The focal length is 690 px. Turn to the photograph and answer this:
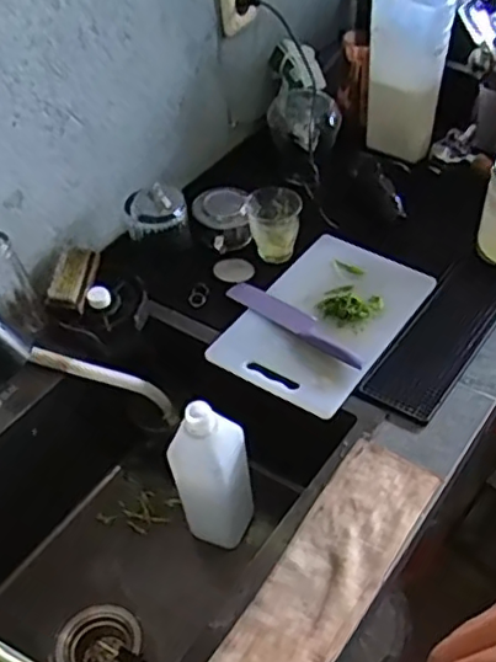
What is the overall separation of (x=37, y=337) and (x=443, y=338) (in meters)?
0.524

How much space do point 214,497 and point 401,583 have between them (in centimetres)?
78.2

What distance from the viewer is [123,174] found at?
104.5cm

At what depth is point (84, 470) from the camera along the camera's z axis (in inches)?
38.08

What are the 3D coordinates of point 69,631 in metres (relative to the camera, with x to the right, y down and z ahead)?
(-0.225, 0.379, 0.853)

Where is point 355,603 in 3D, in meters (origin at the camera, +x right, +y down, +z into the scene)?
(0.104, 0.268, 0.643)

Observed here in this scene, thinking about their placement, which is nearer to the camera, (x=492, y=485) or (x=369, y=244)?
(x=369, y=244)

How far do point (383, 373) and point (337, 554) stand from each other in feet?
0.893

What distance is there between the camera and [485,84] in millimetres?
1127

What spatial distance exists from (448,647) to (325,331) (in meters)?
0.616

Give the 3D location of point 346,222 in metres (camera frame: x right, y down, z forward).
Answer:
(0.147, -0.155, 1.045)

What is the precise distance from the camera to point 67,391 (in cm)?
91.4

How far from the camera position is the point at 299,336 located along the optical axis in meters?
0.903

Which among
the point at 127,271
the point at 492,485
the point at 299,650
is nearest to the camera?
the point at 299,650

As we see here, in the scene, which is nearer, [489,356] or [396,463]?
[396,463]

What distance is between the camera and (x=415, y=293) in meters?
0.963

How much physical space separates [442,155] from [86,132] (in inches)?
21.58

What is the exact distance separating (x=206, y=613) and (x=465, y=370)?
21.59 inches

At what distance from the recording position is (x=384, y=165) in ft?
3.570

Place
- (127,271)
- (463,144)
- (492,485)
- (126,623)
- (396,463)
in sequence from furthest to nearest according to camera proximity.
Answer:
(492,485) → (463,144) → (127,271) → (126,623) → (396,463)

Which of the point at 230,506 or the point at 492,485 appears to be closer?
the point at 230,506

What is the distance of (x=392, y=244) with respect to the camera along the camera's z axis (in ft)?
3.341

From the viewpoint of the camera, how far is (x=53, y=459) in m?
0.939
